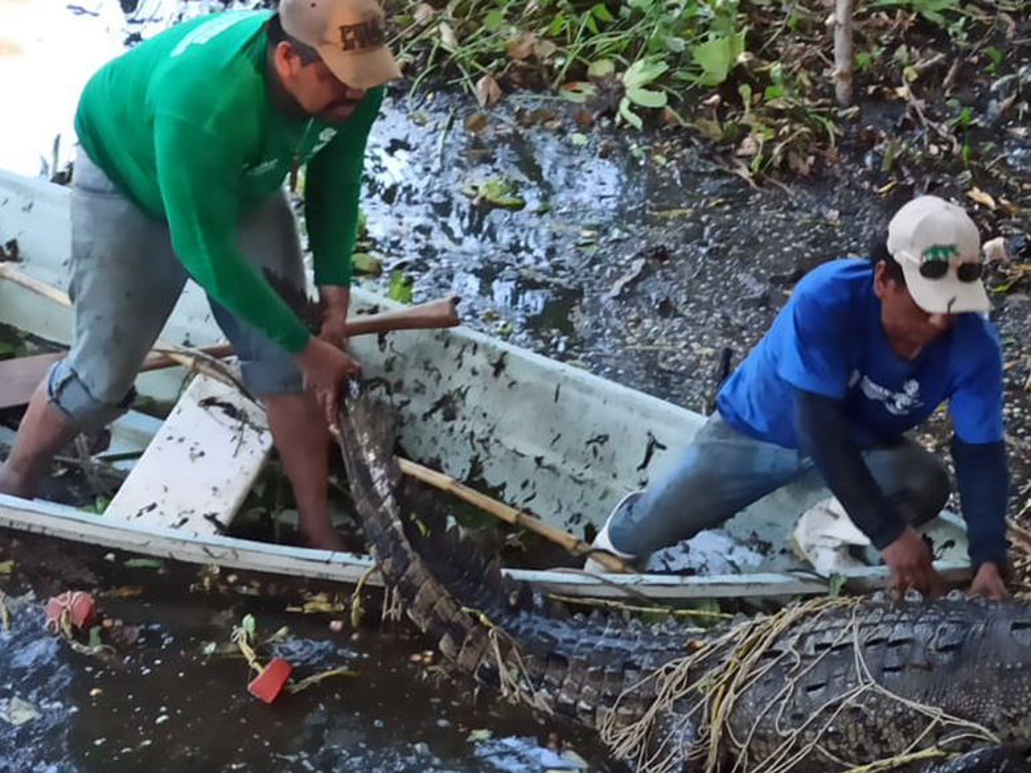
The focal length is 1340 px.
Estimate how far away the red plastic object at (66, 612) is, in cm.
368.9
